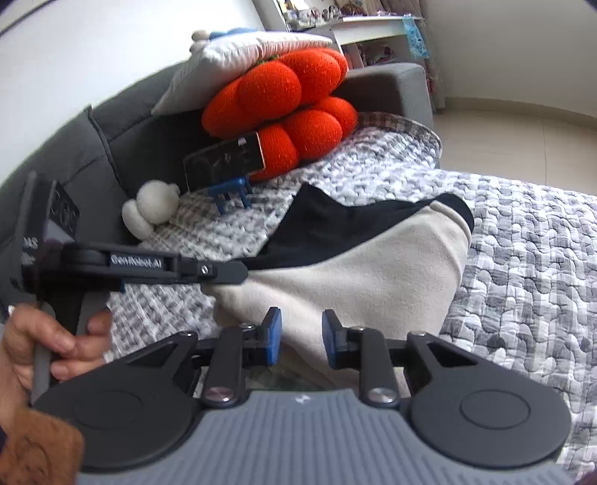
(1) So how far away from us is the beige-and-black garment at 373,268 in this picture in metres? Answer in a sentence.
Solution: In camera coordinates, the beige-and-black garment at 373,268 has a depth of 0.21 metres.
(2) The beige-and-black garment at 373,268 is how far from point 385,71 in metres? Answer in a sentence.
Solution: A straight line from point 385,71 to the beige-and-black garment at 373,268 would be 0.57 metres long.
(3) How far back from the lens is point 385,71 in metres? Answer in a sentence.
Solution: The camera sees point 385,71 at a depth of 0.55 metres.
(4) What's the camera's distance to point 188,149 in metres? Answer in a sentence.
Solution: Point 188,149 lies at roughly 0.74 metres from the camera.
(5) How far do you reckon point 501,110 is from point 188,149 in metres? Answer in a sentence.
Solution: Point 501,110 and point 188,149 are 2.02 metres apart.
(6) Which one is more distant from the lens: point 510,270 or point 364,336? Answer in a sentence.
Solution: Of point 510,270 and point 364,336, the one sitting further away is point 510,270.
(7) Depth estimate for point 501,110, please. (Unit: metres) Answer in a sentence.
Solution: Point 501,110 lies at roughly 1.42 metres from the camera.
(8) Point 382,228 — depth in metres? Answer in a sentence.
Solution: Seen from the camera, point 382,228 lies at a depth of 0.24 metres.
